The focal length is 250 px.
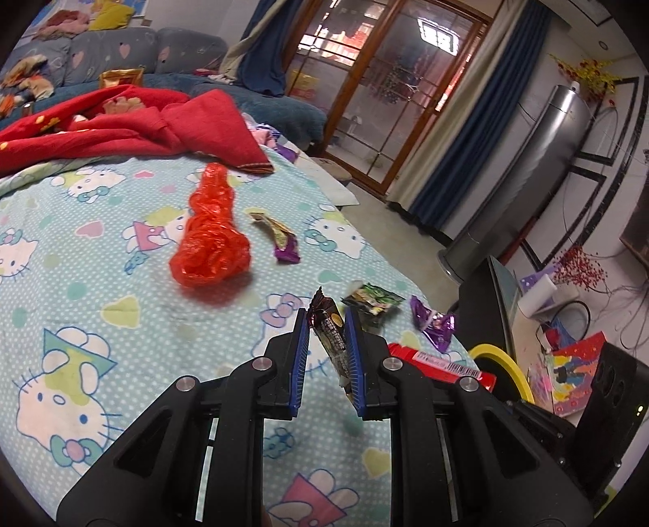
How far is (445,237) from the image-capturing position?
2043 mm

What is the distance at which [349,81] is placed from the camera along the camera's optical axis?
6.229ft

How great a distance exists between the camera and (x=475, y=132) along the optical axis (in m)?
1.437

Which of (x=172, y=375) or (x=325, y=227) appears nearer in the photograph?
(x=172, y=375)

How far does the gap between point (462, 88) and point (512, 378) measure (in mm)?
1899

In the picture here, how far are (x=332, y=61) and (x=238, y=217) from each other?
2.492m

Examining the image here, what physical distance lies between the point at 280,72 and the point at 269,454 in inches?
105.06

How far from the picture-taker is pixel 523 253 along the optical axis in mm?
1400

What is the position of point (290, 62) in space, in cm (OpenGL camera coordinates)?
(-35.5, 203.2, -199.1)

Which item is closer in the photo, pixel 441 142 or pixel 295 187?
pixel 295 187

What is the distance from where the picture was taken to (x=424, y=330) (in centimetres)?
27.8

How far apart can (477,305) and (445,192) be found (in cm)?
107.1

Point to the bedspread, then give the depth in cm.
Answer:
[121, 307], 14.9 cm

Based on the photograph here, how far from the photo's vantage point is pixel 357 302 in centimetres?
24.4

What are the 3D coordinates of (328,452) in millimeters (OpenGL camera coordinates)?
(3, -140, -140)

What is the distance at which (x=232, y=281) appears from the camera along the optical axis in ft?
0.738

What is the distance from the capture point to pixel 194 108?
1.103ft
